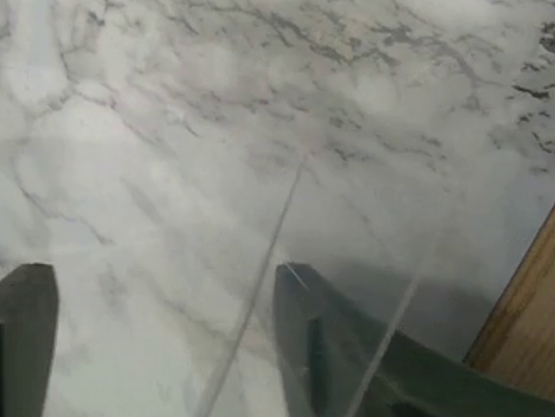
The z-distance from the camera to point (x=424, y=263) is 14.0 cm.
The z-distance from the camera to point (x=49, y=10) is 19.2 cm.
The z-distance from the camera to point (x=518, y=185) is 12.3 cm.
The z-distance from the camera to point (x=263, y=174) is 16.0 cm.
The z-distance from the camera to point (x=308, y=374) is 11.6 cm.
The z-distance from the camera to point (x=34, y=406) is 12.4 cm.
